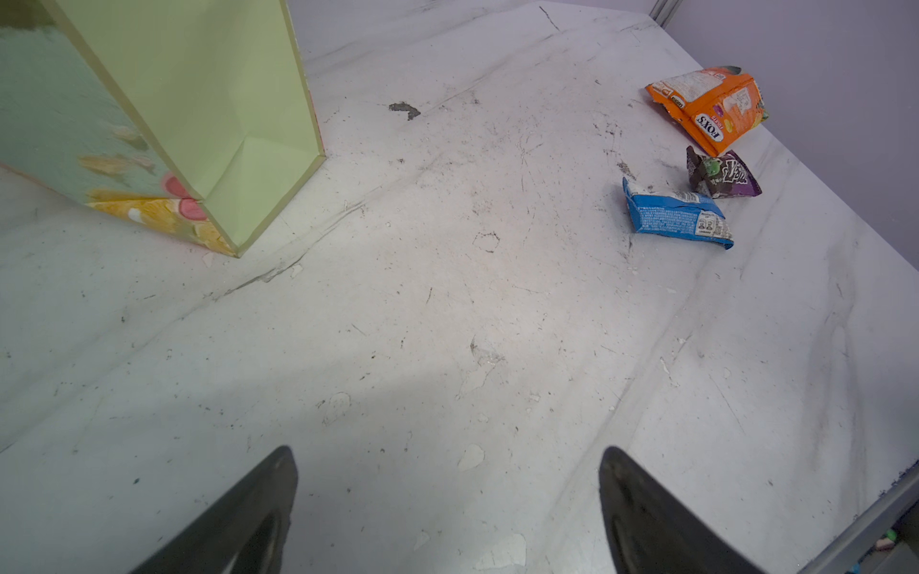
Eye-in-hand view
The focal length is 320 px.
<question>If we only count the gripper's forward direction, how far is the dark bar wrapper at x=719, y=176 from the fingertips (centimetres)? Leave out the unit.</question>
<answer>30.0</answer>
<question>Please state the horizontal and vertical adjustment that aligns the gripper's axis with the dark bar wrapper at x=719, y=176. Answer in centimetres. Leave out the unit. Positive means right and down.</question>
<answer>[29.9, -2.6]</answer>
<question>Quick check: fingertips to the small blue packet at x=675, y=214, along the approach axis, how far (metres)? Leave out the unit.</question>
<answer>0.251</answer>
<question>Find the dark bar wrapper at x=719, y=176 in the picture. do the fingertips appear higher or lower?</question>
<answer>lower</answer>
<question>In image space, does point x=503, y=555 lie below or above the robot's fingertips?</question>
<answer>below</answer>
